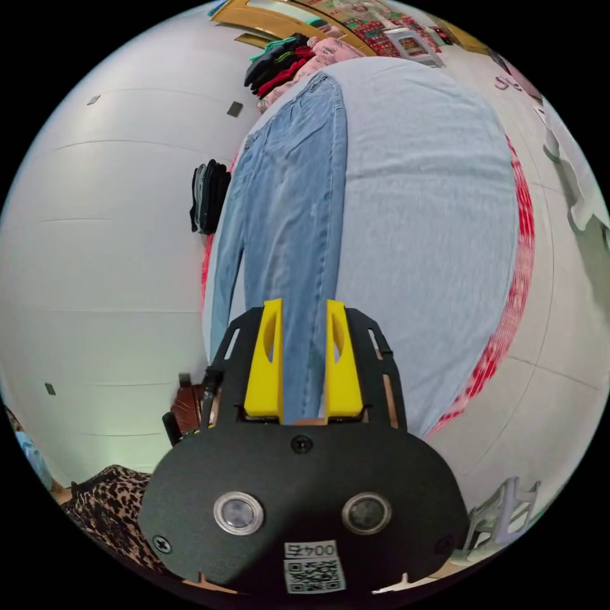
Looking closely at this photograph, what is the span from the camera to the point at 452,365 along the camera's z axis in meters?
0.126

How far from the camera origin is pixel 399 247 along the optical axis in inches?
6.83

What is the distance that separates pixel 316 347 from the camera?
259 mm

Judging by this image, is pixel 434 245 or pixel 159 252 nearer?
pixel 434 245

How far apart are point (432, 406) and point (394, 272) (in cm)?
14.9

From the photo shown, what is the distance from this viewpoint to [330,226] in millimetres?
243

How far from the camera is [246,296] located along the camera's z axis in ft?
1.501

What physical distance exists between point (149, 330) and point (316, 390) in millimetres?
1488

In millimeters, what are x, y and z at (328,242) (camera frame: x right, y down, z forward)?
(39, -97, 247)

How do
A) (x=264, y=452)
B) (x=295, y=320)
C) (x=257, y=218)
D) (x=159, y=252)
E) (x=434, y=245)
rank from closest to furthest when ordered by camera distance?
(x=264, y=452) → (x=434, y=245) → (x=295, y=320) → (x=257, y=218) → (x=159, y=252)

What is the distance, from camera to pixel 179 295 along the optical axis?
1.219 meters

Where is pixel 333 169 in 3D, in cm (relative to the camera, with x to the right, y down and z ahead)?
(5.2, -22.6, 23.5)

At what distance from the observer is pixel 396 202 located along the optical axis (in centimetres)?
17.1

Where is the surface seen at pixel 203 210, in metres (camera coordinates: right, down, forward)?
(-0.512, -0.512, 0.761)

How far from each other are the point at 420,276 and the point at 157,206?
1527 millimetres

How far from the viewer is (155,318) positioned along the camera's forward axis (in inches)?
44.00

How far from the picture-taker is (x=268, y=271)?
1.246 ft

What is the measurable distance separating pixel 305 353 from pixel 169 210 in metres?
1.424

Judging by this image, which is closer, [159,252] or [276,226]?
[276,226]

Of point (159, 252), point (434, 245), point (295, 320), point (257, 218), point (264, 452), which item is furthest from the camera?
point (159, 252)

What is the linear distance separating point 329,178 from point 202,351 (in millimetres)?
1673

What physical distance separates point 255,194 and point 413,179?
0.429 meters

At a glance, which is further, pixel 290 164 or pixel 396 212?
pixel 290 164
